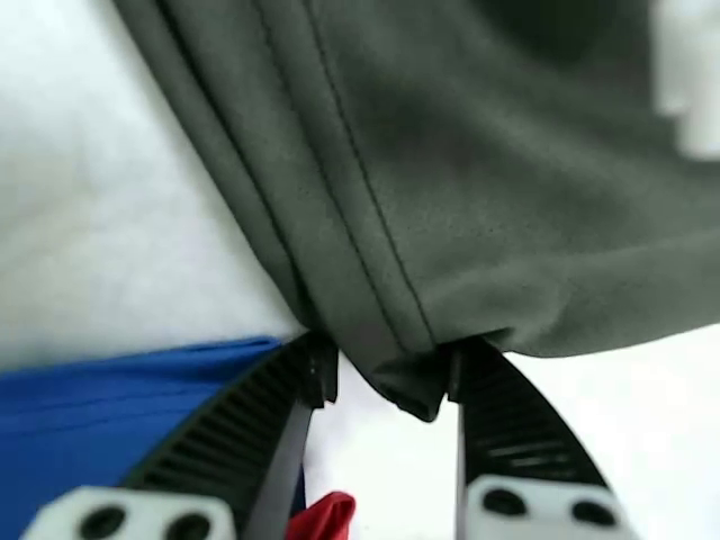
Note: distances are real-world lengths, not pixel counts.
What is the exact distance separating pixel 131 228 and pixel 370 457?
9.3 cm

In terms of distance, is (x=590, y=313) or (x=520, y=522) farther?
(x=590, y=313)

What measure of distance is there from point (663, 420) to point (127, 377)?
6.08 inches

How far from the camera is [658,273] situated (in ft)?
0.407

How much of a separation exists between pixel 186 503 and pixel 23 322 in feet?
0.200

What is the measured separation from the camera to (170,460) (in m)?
0.085

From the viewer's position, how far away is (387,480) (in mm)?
156

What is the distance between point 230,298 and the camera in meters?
0.113

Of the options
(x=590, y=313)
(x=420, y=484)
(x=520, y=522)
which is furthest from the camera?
(x=420, y=484)

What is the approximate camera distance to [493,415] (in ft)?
0.310

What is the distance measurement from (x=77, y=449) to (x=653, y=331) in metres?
0.144

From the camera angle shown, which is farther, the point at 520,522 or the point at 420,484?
the point at 420,484

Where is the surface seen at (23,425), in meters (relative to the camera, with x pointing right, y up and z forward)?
(-0.076, -0.035, 0.115)

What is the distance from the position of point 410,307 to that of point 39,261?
0.254 feet

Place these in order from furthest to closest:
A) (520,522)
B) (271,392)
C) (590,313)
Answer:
(590,313) > (271,392) > (520,522)

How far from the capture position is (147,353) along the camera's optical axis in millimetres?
117

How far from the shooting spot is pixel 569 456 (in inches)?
3.26

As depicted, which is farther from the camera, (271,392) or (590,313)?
(590,313)

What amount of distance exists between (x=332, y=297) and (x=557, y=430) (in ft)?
0.176

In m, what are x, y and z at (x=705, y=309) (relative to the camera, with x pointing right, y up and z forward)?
(0.087, -0.010, 0.127)

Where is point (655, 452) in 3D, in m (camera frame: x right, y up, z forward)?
(0.097, -0.060, 0.168)

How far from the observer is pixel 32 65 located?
0.084 m

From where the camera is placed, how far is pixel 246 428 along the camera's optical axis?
94mm
